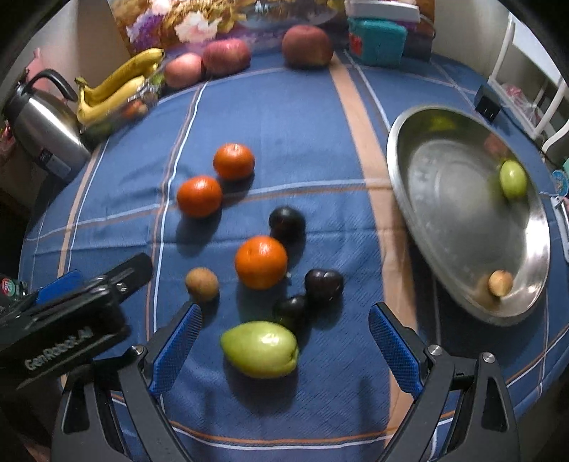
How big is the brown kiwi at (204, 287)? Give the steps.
Real size: about 2.8 cm
Edge pixels: (194, 268), (211, 301)
Size in the image = sqrt((211 - 194)^2 + (301 - 268)^2) = 37 px
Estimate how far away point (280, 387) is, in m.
0.14
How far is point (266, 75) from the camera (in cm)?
25.2
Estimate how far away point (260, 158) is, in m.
0.20
